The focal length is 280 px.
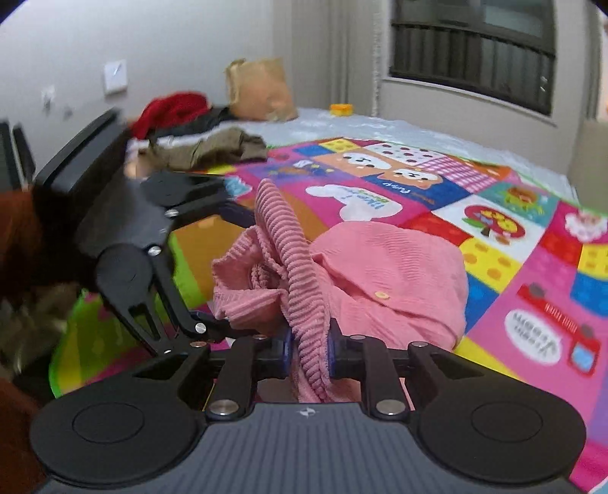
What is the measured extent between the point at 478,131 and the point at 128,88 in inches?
91.77

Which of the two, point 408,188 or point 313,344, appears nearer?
point 313,344

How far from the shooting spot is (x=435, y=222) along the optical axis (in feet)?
1.431

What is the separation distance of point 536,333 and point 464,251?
16.4 cm

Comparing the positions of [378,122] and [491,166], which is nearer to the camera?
[491,166]

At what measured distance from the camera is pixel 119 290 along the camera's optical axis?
0.477 ft

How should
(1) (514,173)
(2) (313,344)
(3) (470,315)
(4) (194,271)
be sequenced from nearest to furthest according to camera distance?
(2) (313,344) < (3) (470,315) < (4) (194,271) < (1) (514,173)

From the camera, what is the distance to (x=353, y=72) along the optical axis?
2.021 meters

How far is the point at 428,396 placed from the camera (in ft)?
0.206

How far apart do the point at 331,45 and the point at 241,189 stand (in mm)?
2261

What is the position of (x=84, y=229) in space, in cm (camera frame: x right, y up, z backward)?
(-14.4, 1.8, -13.9)

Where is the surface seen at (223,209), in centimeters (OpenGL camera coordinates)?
(-7.4, 4.0, -23.2)

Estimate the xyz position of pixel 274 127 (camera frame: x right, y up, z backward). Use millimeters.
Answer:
(-147, 539, -1086)

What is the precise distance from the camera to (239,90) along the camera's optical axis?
1.105 meters

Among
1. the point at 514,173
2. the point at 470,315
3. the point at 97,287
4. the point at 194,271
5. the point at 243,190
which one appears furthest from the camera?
the point at 514,173

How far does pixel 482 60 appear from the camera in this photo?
1.465 meters

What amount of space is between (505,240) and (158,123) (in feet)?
4.412

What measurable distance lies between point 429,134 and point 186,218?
3.865 feet

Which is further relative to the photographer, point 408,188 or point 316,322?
point 408,188

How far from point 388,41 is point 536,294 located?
2.383m

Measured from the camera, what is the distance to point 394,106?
2.037 meters

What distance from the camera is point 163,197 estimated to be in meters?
0.203

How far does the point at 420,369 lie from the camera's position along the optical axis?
0.075m
